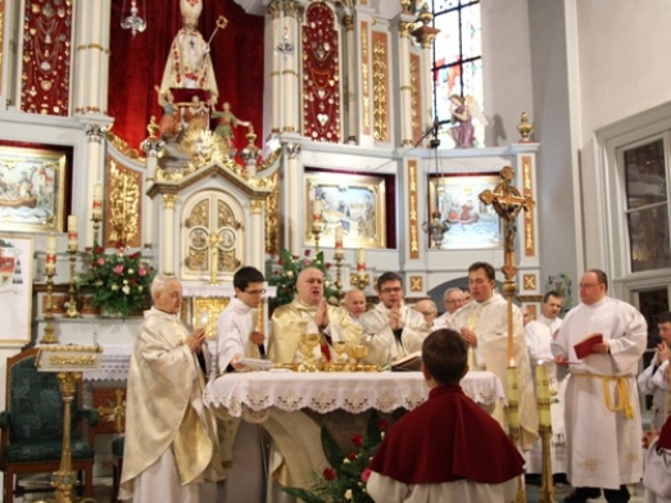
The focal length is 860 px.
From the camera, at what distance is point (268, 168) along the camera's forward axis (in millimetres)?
12033

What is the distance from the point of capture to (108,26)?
11.4 m

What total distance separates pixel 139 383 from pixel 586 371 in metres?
3.45

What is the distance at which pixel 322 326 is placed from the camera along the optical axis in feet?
19.2

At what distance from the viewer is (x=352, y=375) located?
16.4 feet

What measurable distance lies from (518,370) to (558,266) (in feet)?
19.7

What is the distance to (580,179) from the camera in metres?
11.7

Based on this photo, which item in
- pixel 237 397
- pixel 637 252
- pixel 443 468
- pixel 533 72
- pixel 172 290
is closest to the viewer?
pixel 443 468

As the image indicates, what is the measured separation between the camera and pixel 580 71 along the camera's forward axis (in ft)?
39.0

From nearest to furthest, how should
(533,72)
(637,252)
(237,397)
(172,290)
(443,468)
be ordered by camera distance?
(443,468) < (237,397) < (172,290) < (637,252) < (533,72)

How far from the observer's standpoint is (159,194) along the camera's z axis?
10625mm

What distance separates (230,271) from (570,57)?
5.59m

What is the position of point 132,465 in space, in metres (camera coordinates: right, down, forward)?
(-1.33, 1.40, 5.68)

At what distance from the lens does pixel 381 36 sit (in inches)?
518

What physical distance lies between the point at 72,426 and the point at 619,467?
4.60 m

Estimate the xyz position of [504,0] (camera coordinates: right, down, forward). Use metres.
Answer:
(2.71, -4.02, 13.76)

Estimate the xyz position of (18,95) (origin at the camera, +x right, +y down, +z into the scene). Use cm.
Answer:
(-398, -196, 1089)

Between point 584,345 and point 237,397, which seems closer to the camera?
point 237,397

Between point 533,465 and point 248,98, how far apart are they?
745cm

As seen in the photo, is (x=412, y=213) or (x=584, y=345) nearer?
(x=584, y=345)

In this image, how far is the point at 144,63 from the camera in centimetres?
1244

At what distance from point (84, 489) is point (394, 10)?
30.2 feet

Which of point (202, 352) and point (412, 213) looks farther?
point (412, 213)
